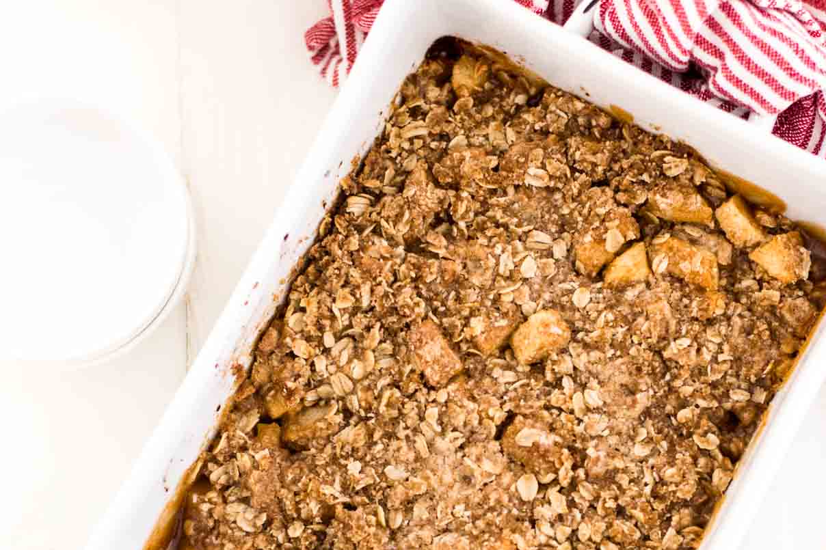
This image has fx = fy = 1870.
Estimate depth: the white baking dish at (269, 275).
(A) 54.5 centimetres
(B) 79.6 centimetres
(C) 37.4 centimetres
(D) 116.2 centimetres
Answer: (B)
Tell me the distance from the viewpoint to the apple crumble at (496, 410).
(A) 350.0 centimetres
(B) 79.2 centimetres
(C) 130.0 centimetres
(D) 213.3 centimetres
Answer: (B)
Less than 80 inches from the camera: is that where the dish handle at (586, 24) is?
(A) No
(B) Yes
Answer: (B)
